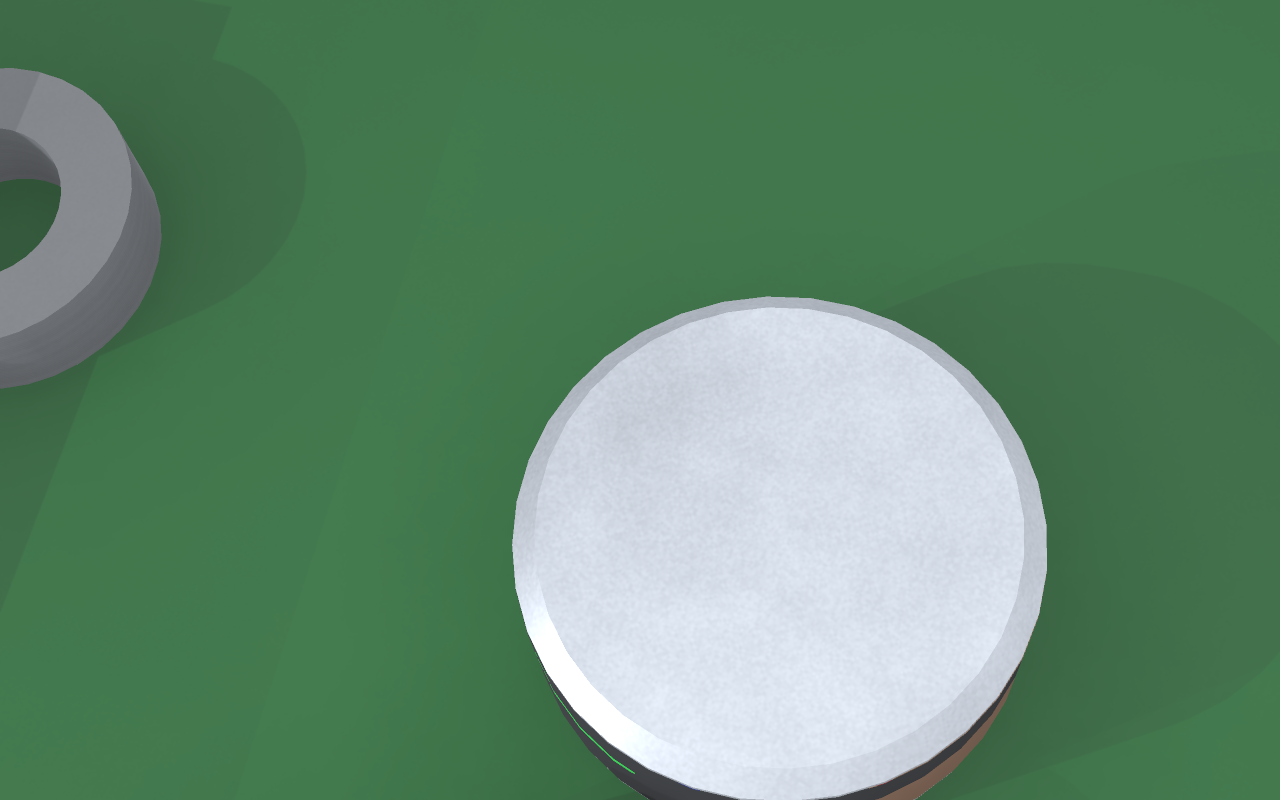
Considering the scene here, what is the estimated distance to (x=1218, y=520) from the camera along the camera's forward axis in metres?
0.343

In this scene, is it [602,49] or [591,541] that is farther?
[602,49]

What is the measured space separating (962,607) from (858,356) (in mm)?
45

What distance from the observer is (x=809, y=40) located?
0.388 metres

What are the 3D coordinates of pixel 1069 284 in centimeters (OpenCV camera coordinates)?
(7.9, -2.1, 36.3)

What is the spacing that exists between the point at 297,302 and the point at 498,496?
56 mm

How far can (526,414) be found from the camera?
360mm

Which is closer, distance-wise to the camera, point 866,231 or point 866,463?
point 866,463

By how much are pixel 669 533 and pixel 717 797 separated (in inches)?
1.64

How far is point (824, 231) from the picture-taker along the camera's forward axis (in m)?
0.371

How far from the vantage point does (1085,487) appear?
1.140 ft

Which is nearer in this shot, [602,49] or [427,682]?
[427,682]

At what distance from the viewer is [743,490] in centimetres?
31.4

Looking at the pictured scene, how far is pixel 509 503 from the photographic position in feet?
1.159

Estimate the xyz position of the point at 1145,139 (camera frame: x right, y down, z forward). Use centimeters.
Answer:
(9.6, -4.9, 37.5)

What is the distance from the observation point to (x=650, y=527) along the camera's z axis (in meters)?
0.312

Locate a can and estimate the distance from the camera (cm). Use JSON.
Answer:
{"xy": [779, 556], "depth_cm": 30.9}

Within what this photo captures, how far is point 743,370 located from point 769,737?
6.1 cm
